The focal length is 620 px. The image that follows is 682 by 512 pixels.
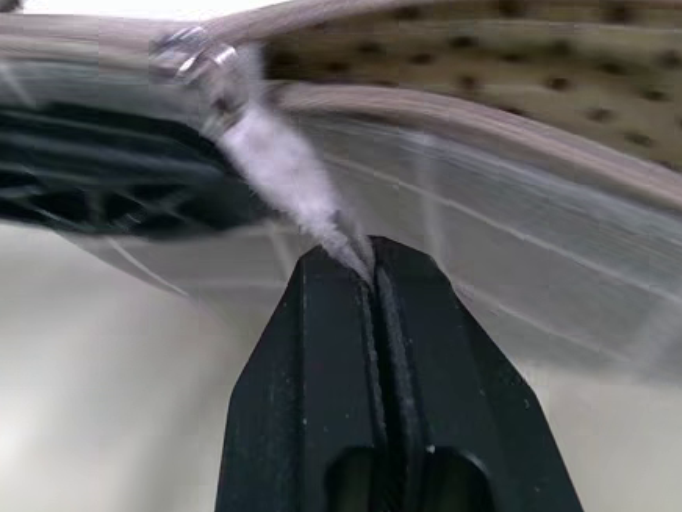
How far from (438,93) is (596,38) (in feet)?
0.071

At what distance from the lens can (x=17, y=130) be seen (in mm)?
105

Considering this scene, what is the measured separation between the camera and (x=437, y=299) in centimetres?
7.5

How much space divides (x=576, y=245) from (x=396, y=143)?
0.102 ft

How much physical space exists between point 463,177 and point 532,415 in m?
0.038

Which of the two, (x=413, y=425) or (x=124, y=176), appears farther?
(x=124, y=176)

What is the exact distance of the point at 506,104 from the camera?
0.297 feet

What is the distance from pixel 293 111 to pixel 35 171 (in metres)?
0.051

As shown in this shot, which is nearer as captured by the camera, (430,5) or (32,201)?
(430,5)

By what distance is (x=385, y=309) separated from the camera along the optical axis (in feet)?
0.243

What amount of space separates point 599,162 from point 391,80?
3.0cm

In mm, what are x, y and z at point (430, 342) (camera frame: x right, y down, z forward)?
(10, 9, 70)

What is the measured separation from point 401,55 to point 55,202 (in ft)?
0.229

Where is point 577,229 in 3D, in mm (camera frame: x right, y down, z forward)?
(34, -4, 92)

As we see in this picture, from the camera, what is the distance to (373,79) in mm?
88

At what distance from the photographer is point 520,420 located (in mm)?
65

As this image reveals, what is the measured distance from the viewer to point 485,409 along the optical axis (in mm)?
65

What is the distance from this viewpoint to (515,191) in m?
0.091

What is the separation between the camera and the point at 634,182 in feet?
0.276

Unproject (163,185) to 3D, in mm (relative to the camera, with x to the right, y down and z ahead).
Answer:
(-28, -11, 96)

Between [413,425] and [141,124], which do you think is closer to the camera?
[413,425]
